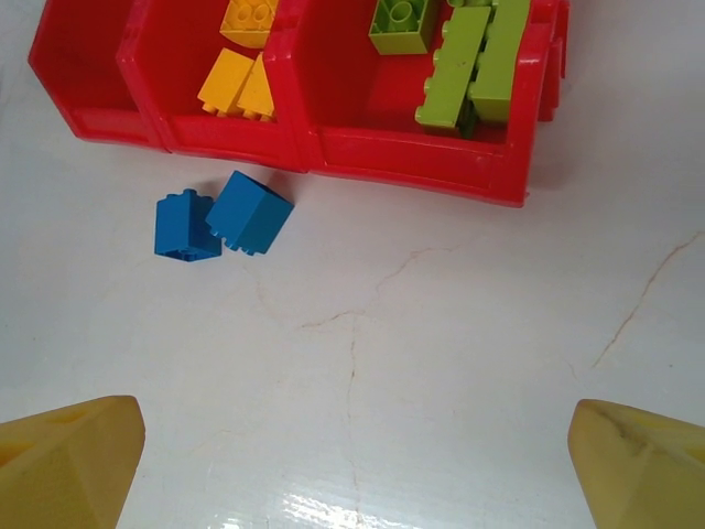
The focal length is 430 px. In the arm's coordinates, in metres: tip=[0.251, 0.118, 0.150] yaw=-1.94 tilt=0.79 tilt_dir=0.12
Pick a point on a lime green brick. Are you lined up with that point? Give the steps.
Lime green brick: at (490, 90)
Where the gripper would land if it went straight down: (474, 384)
Gap right in the image ≈ 0.023 m
Gap up in the image ≈ 0.134 m
Image right, in the arm's axes = (cos(yaw), sin(yaw)) = (cos(-1.94), sin(-1.94)) = (-0.361, -0.933)
Image up, in the arm's axes = (-sin(yaw), cos(yaw)) = (0.933, -0.361)
Move = gap right · image right + gap up · image up = 0.023 · (-0.361, -0.933) + 0.134 · (0.933, -0.361) = (0.117, -0.070) m
Goal = tip + move = (0.251, 0.118) + (0.117, -0.070) = (0.368, 0.048) m
Distance to move = √(0.117² + (-0.070)²) = 0.136 m
Lined up (within 0.02 m)? 0.136 ≥ 0.02, so no
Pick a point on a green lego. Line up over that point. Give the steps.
Green lego: at (402, 27)
Where the gripper would land if it went straight down: (474, 384)
Gap right in the image ≈ -0.023 m
Gap up in the image ≈ 0.194 m
Image right, in the arm's axes = (cos(yaw), sin(yaw)) = (cos(-1.94), sin(-1.94)) = (-0.361, -0.933)
Image up, in the arm's axes = (-sin(yaw), cos(yaw)) = (0.933, -0.361)
Move = gap right · image right + gap up · image up = -0.023 · (-0.361, -0.933) + 0.194 · (0.933, -0.361) = (0.189, -0.049) m
Goal = tip + move = (0.251, 0.118) + (0.189, -0.049) = (0.440, 0.069) m
Distance to move = √(0.189² + (-0.049)²) = 0.195 m
Lined up to begin with (within 0.02 m)? 0.195 ≥ 0.02, so no
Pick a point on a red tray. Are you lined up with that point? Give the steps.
Red tray: at (123, 66)
Where the gripper would land if it went straight down: (474, 384)
Gap right in the image ≈ -0.188 m
Gap up in the image ≈ 0.189 m
Image right, in the arm's axes = (cos(yaw), sin(yaw)) = (cos(-1.94), sin(-1.94)) = (-0.361, -0.933)
Image up, in the arm's axes = (-sin(yaw), cos(yaw)) = (0.933, -0.361)
Move = gap right · image right + gap up · image up = -0.188 · (-0.361, -0.933) + 0.189 · (0.933, -0.361) = (0.244, 0.107) m
Goal = tip + move = (0.251, 0.118) + (0.244, 0.107) = (0.495, 0.225) m
Distance to move = √(0.244² + 0.107²) = 0.266 m
Lined up (within 0.02 m)? 0.266 ≥ 0.02, so no
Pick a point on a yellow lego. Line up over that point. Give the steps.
Yellow lego: at (221, 90)
Where the gripper would land if it went straight down: (474, 384)
Gap right in the image ≈ -0.145 m
Gap up in the image ≈ 0.184 m
Image right, in the arm's axes = (cos(yaw), sin(yaw)) = (cos(-1.94), sin(-1.94)) = (-0.361, -0.933)
Image up, in the arm's axes = (-sin(yaw), cos(yaw)) = (0.933, -0.361)
Move = gap right · image right + gap up · image up = -0.145 · (-0.361, -0.933) + 0.184 · (0.933, -0.361) = (0.224, 0.069) m
Goal = tip + move = (0.251, 0.118) + (0.224, 0.069) = (0.475, 0.187) m
Distance to move = √(0.224² + 0.069²) = 0.234 m
Lined up to begin with (within 0.02 m)? 0.234 ≥ 0.02, so no
